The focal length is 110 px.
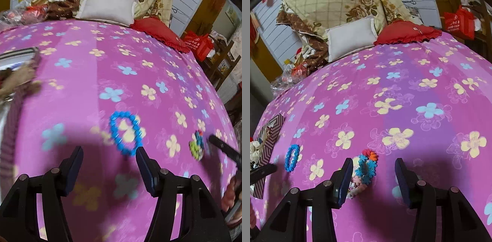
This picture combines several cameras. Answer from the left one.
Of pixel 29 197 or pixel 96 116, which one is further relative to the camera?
pixel 96 116

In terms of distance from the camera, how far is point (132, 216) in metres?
0.117

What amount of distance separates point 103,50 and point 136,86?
149 mm

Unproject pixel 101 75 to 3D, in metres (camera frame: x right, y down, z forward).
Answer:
(-0.037, -0.091, 0.216)

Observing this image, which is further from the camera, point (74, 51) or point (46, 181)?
point (74, 51)

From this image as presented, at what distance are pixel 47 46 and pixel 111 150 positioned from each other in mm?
319

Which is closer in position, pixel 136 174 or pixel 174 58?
pixel 136 174

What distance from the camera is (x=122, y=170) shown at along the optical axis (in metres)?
0.146

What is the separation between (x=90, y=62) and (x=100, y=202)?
26.2cm

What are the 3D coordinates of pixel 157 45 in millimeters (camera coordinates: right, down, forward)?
(185, -361, 450)

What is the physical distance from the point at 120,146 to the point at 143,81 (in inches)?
6.53

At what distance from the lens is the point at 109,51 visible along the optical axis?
0.906ft

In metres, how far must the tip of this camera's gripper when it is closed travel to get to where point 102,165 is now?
0.026

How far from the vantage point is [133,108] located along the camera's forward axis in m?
0.202

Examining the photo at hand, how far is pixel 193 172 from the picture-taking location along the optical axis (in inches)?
7.22

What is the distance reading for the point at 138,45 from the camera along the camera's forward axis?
1.186 ft

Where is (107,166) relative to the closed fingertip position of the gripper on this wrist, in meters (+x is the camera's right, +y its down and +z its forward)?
(-0.004, 0.024, 0.012)

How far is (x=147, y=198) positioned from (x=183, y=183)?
9.8cm

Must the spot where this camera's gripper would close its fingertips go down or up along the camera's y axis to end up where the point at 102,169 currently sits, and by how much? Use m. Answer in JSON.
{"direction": "down", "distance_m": 0.028}

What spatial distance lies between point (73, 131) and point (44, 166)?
0.211 feet

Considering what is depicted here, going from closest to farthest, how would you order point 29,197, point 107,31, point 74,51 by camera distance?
point 29,197 < point 74,51 < point 107,31

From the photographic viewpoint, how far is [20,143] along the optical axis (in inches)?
4.32

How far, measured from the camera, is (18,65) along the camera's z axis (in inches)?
6.14

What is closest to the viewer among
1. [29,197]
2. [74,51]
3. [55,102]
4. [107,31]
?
[29,197]

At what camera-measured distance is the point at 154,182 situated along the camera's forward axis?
0.223 ft

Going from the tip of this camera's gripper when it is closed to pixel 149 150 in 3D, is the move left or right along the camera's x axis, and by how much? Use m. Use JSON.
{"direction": "right", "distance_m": 0.059}

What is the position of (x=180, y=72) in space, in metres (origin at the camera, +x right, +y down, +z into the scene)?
(0.233, -0.183, 0.371)
